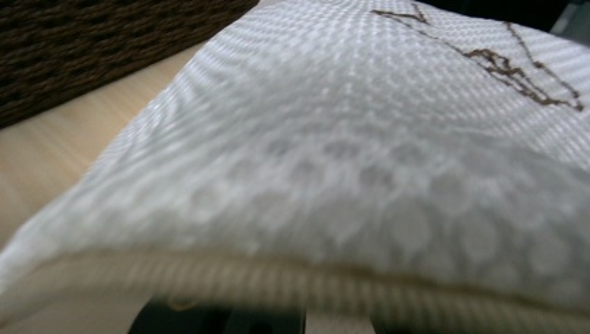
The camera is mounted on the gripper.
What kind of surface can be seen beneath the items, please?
It is a light-coloured, wood-look surface.
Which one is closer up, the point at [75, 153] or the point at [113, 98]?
The point at [75, 153].
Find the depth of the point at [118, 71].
Roughly 253 mm.
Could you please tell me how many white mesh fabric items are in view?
Just one
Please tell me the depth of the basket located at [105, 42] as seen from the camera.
Roughly 233 mm.
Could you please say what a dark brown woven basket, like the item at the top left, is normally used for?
Storing or holding things
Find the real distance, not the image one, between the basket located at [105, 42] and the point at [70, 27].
Roughly 24 mm.
